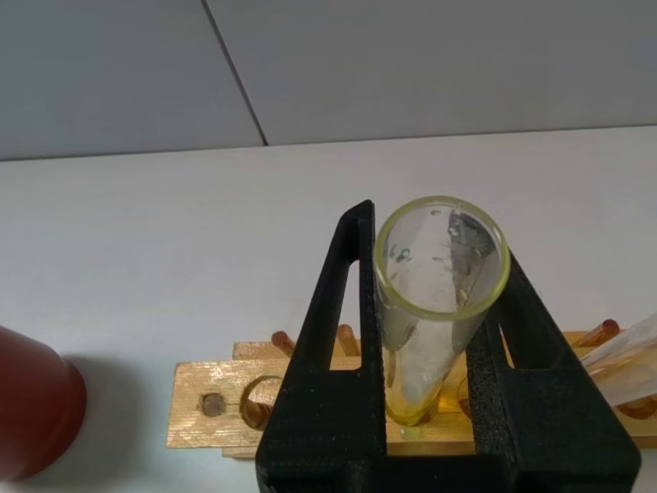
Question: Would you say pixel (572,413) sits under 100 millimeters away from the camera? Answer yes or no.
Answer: yes

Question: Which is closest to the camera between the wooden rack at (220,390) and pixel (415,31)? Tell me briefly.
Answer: Pretty sure it's the wooden rack at (220,390).

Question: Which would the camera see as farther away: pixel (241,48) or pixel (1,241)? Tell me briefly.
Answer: Pixel (1,241), by depth.

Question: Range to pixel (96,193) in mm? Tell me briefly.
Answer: About 393 millimeters from the camera.

